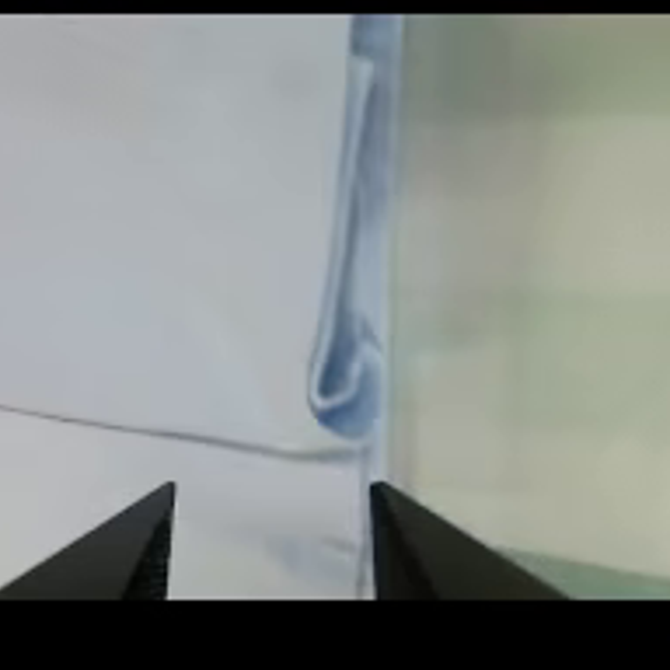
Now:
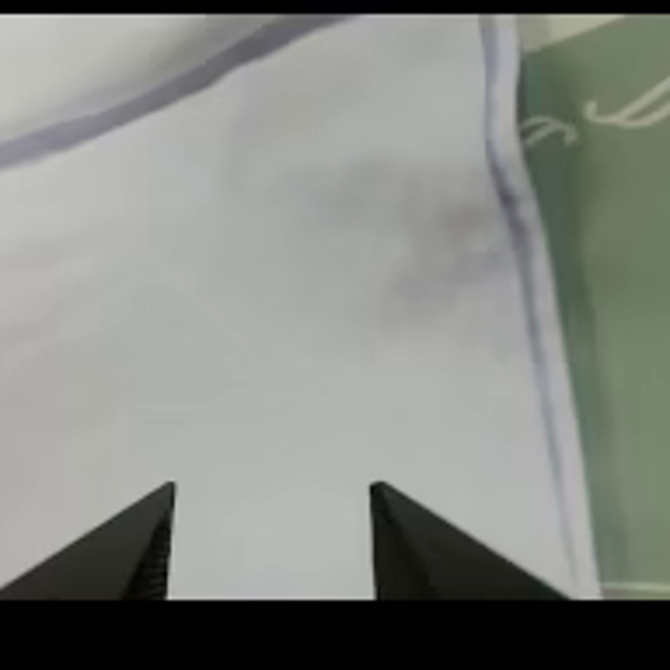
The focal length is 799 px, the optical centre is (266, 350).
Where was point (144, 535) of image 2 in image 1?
on the gripper
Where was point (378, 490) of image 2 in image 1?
on the gripper
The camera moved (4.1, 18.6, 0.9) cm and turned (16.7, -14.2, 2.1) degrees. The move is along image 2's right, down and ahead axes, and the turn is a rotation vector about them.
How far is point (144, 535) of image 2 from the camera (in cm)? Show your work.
Same point in image 1: it moves with the camera, so can't triangulate
Depth ≈ 15.9 cm
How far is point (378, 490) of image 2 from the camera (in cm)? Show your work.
Same point in image 1: it moves with the camera, so can't triangulate
Depth ≈ 19.0 cm
